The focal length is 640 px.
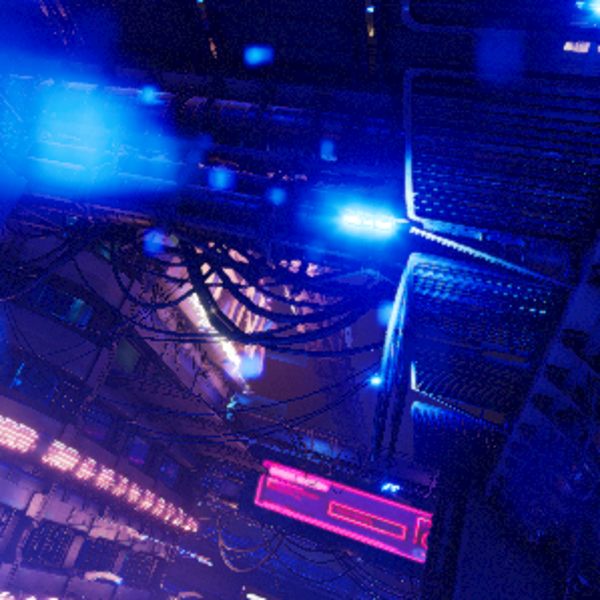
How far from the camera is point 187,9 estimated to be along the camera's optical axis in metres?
15.2

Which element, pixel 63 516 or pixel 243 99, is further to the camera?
pixel 63 516

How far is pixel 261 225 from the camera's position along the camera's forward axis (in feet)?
47.7

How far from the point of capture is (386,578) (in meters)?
70.9

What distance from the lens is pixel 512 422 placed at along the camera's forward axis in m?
15.5

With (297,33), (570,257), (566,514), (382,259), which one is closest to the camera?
(570,257)

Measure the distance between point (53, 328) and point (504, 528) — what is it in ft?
54.2

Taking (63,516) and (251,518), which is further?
(251,518)

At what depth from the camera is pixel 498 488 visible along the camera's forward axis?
2014cm

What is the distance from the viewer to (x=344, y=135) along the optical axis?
15479 mm

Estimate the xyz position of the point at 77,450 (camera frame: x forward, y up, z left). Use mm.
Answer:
(24458, -5315, 8306)

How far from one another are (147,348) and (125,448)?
15.2ft

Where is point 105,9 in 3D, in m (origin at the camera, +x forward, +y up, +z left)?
(16.08, 7.96, 5.32)

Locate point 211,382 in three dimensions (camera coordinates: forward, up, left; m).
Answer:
(37.37, -4.30, 5.13)

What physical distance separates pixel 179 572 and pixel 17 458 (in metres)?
46.3

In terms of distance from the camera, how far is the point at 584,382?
11595 mm

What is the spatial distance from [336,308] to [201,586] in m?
52.7

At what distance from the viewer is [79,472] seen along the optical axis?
24.7 meters

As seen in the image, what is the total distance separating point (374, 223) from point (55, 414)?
18731mm

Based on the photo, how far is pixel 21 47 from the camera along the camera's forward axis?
714 inches

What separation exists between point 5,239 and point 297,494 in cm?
2611

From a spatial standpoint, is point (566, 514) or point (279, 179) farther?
point (566, 514)

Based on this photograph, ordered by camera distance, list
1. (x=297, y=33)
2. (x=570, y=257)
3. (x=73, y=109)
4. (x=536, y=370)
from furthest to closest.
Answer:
(x=73, y=109) > (x=297, y=33) > (x=536, y=370) > (x=570, y=257)
